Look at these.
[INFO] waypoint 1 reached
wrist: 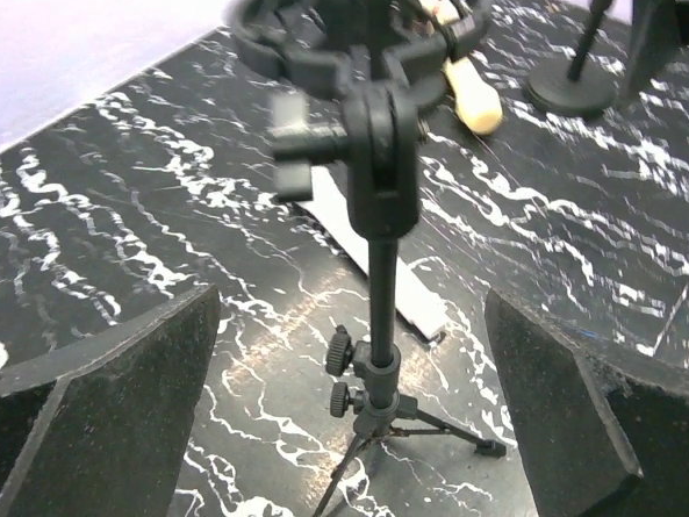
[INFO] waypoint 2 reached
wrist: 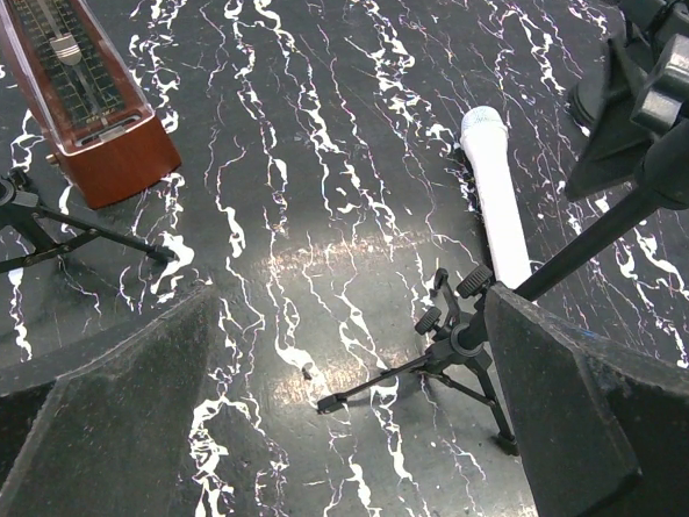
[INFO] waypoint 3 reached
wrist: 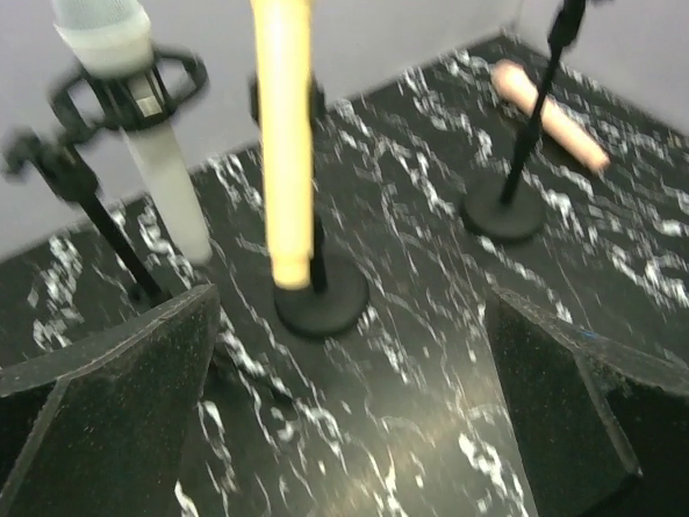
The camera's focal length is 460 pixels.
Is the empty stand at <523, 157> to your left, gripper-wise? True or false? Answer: false
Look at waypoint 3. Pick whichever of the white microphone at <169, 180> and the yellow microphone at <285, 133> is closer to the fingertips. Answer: yellow microphone
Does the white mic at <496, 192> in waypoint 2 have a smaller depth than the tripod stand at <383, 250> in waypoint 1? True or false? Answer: false
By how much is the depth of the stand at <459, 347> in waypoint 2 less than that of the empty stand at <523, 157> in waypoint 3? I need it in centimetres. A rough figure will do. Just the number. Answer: 22
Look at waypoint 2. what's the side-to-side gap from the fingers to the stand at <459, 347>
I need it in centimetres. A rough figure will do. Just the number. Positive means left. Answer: -7
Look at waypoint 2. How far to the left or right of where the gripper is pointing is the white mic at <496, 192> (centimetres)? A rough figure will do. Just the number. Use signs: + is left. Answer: -14
